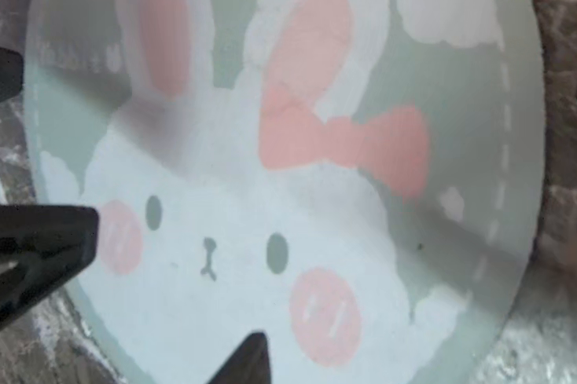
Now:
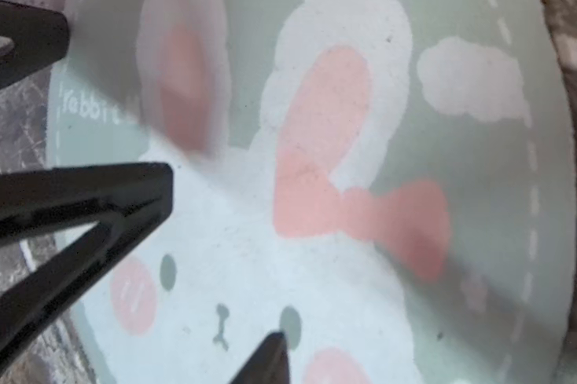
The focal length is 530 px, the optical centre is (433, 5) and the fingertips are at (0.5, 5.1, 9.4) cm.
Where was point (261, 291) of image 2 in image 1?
[248, 222]
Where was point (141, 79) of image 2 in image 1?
[121, 28]
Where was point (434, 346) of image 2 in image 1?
[415, 256]
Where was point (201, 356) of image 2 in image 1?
[189, 287]
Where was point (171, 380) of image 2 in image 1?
[159, 314]
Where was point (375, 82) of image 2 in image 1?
[356, 17]
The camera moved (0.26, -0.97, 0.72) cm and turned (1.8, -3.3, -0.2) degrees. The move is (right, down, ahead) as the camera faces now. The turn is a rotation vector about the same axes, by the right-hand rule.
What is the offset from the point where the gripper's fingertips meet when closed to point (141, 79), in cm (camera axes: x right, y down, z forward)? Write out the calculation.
Same point in image 1: (121, 28)
Lens distortion: small, but non-square pixels can throw off triangulation
Depth ~ 16.3 cm
Right of the camera ~ -9.0 cm
Down from the camera ~ 2.1 cm
From the fingertips = (right, down, depth) - fingertips = (-9.0, 2.1, 16.3) - (0.5, 5.1, 9.4) = (-9.5, -3.0, 6.9) cm
Is that point where the fingertips would close? no
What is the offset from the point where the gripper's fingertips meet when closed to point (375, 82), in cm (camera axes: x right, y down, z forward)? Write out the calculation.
Same point in image 1: (356, 17)
Lens distortion: small, but non-square pixels can throw off triangulation
Depth ~ 12.4 cm
Right of the camera = (x - centre x) * depth / focal length = (375 - 433) * 12.4 / 530 = -1.4 cm
Down from the camera = (y - centre y) * depth / focal length = (82 - 5) * 12.4 / 530 = 1.8 cm
From the fingertips = (right, down, depth) - fingertips = (-1.4, 1.8, 12.4) - (0.5, 5.1, 9.4) = (-1.9, -3.3, 3.0) cm
Is that point where the fingertips would close? no
